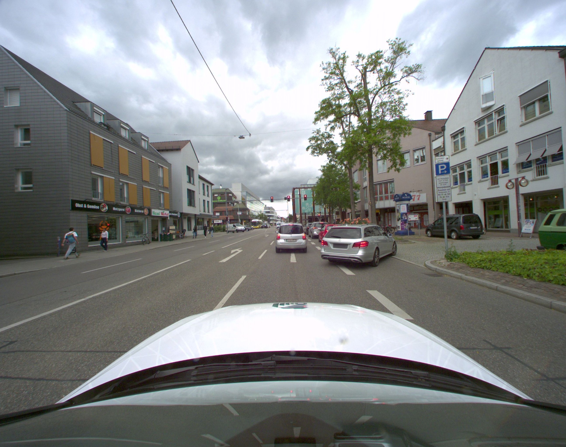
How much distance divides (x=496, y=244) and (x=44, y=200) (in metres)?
27.3

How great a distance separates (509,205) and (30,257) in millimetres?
33625

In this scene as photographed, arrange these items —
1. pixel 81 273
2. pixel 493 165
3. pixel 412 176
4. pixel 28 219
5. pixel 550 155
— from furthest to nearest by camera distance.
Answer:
pixel 412 176 → pixel 493 165 → pixel 550 155 → pixel 28 219 → pixel 81 273

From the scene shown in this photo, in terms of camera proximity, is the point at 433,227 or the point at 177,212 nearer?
the point at 433,227

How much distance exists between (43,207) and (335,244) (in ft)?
59.2

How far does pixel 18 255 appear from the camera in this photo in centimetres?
1317

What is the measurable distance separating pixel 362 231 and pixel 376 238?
3.52ft

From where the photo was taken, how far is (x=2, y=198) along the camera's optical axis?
43.3 feet

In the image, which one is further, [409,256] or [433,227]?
[433,227]

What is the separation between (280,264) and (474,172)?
881 inches

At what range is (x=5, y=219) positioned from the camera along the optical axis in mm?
13227

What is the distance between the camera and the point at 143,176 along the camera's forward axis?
20.1 meters

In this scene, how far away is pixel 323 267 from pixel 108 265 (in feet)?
28.9

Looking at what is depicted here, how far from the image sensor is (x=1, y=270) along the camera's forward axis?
8.62 metres

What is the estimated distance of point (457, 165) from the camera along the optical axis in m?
21.9

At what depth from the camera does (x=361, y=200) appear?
36.2 m

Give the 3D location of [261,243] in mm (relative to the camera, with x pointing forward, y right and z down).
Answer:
(15868, -1882, 1590)

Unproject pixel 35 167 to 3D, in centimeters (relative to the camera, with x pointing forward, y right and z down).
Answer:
(1329, -1579, -342)

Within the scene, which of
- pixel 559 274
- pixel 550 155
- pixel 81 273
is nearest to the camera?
pixel 559 274

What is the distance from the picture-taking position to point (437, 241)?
1473 cm

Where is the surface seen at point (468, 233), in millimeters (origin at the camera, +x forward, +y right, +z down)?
(14872, 12786, 793)

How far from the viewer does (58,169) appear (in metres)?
13.3

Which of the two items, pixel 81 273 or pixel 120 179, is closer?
pixel 81 273
